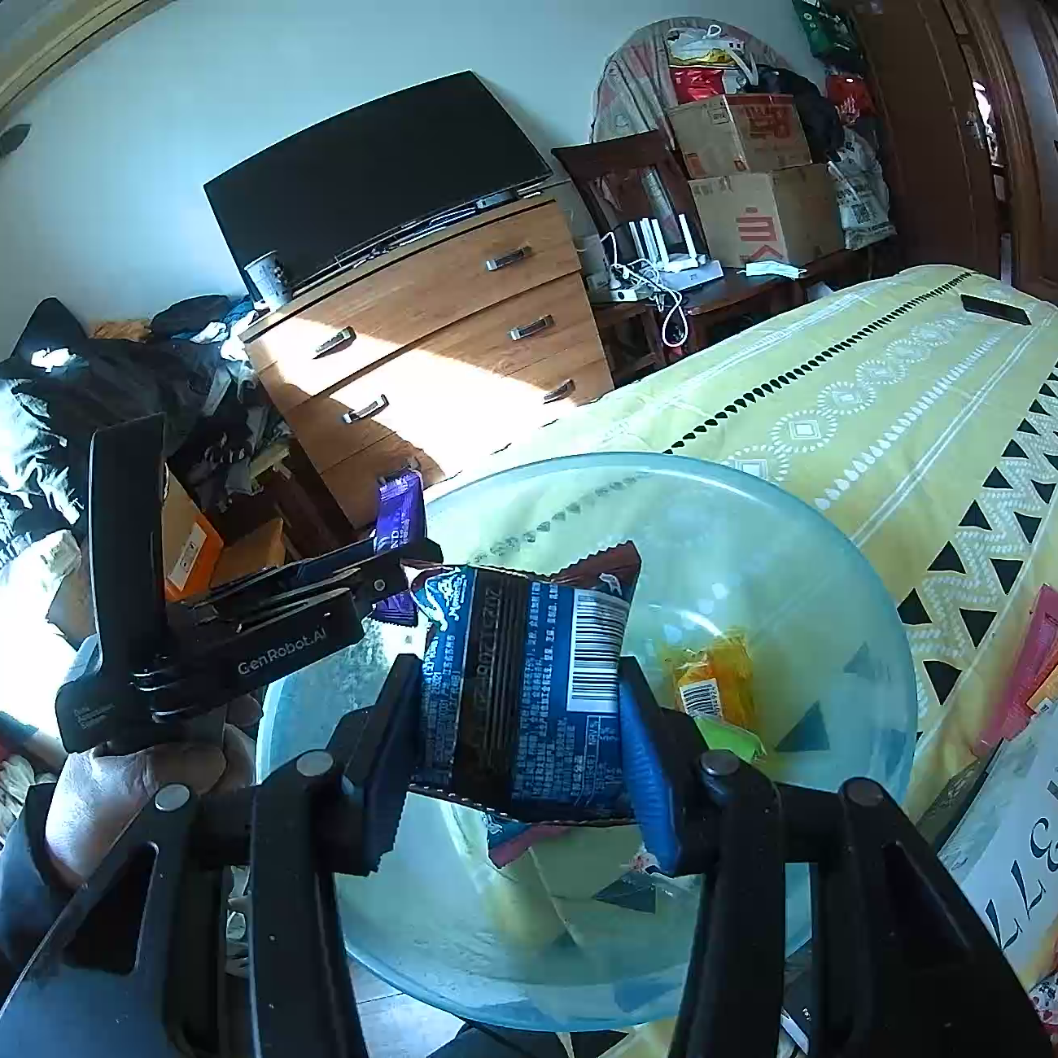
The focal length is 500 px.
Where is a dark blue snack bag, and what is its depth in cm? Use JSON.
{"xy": [520, 659], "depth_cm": 10.7}
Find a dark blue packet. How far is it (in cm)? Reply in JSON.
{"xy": [403, 523], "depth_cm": 22.5}
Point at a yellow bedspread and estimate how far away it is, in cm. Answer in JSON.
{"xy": [900, 380], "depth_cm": 48.3}
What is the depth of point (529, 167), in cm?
104.1
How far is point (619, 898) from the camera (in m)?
0.231
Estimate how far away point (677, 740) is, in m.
0.083
